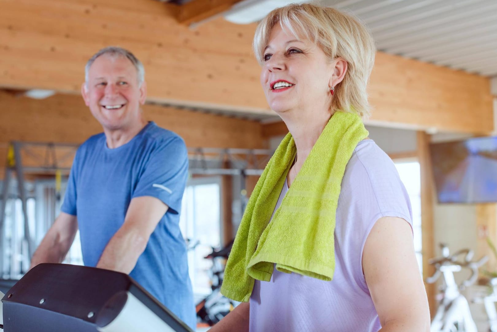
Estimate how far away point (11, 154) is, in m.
6.84
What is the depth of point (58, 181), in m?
7.43
